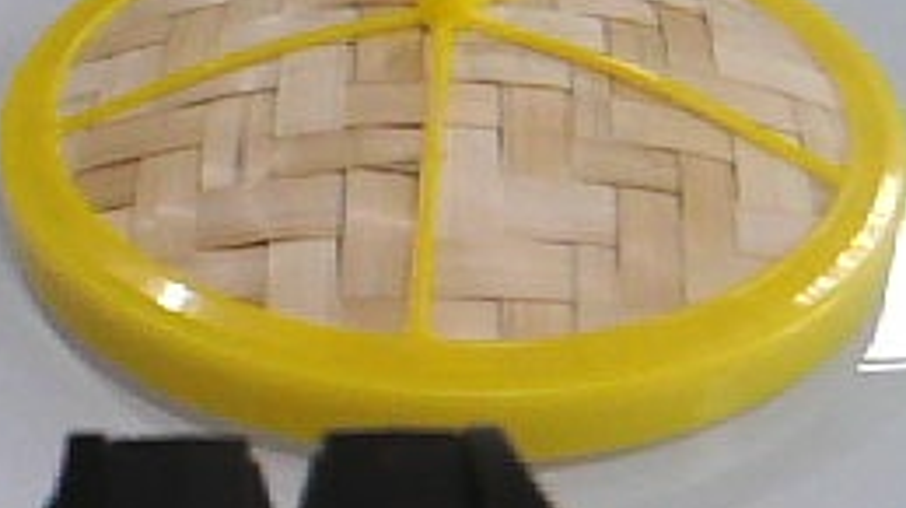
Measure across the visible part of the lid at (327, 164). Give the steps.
Real span: about 20.7 cm
Edges: (0, 136), (896, 213)
Span in pixels = sqrt((896 - 0)^2 + (213 - 136)^2) = 899 px
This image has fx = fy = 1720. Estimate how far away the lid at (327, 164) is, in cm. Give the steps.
Distance from the camera = focal length * real span / span in pixels = 1720 * 20.7 / 899 = 39.6 cm
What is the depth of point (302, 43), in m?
0.415
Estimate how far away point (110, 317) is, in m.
0.364
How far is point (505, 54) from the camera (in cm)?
40.6
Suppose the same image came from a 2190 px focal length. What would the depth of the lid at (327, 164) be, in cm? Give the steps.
Distance from the camera = focal length * real span / span in pixels = 2190 * 20.7 / 899 = 50.4 cm
